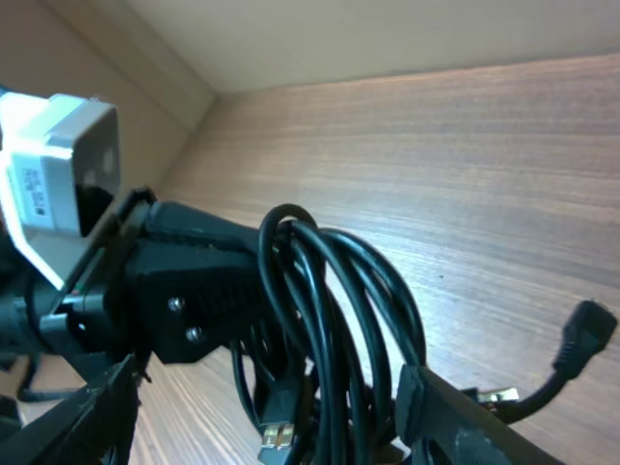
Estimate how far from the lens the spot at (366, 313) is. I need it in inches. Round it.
5
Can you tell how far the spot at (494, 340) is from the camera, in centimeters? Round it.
35
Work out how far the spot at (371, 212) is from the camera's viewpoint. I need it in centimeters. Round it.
50
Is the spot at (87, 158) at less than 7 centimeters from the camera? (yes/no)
no
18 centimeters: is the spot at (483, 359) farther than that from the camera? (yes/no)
yes
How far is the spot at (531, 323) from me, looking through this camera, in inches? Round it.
13
